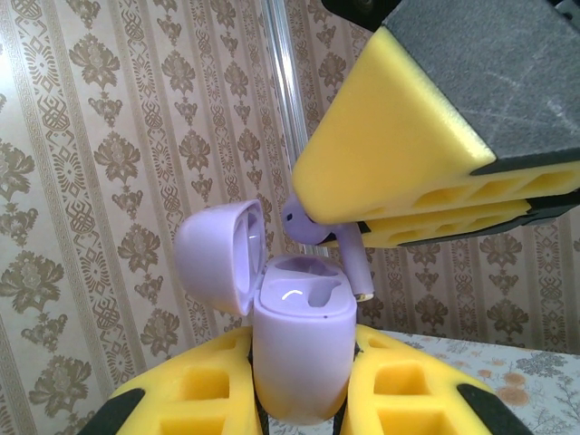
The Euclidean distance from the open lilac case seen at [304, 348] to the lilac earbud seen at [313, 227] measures 3cm.
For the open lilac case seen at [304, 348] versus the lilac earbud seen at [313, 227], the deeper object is the lilac earbud.
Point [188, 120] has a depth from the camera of 62cm.
